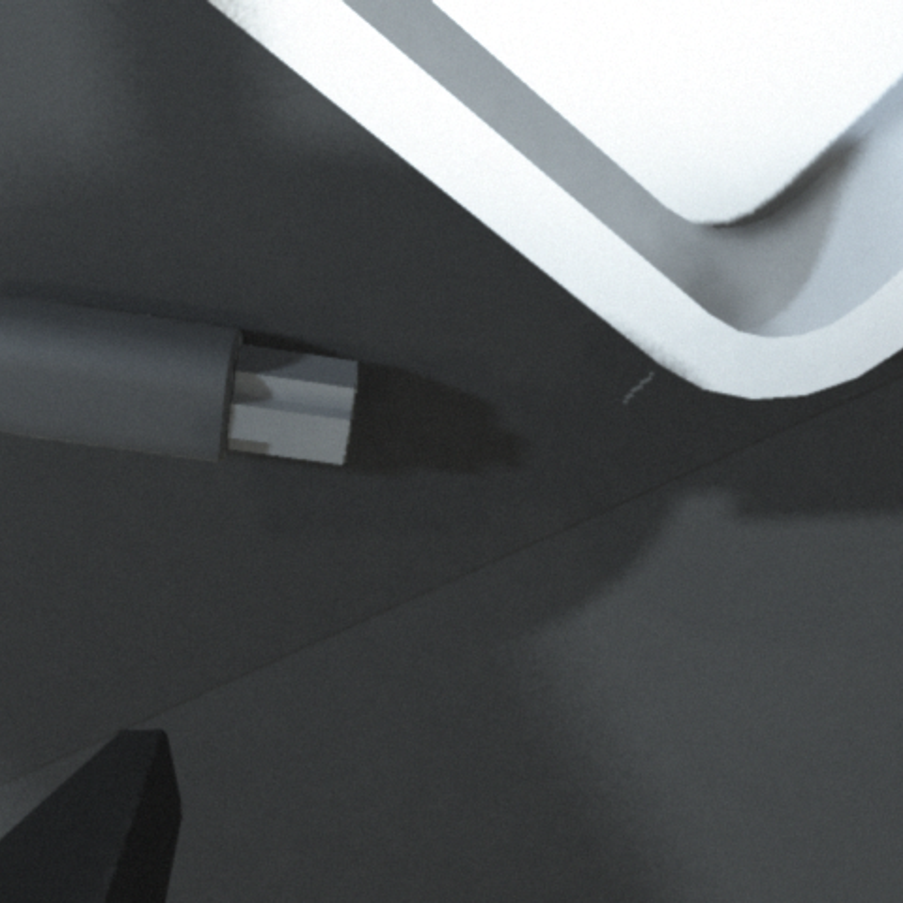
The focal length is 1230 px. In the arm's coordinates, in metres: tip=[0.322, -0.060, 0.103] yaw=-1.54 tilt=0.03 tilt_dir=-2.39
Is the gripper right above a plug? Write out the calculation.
Plug: pixel (151, 384)
Spot straight below the gripper: (531, 448)
Offset right in the picture ≈ -0.046 m
Offset up in the picture ≈ 0.018 m
Picture right, in the arm's axes = (cos(yaw), sin(yaw)) = (cos(-1.54), sin(-1.54)) = (0.031, -1.000)
Picture up, in the arm's axes = (-sin(yaw), cos(yaw)) = (1.000, 0.031)
Move = offset right · picture right + offset up · picture up = -0.046 · (0.031, -1.000) + 0.018 · (1.000, 0.031) = (0.017, 0.047) m
Target = tip + move = (0.322, -0.060) + (0.017, 0.047) = (0.339, -0.013) m
Length of the move = √(0.017² + 0.047²) = 0.050 m
Lined up (within 0.02 m)? 0.050 ≥ 0.02, so no
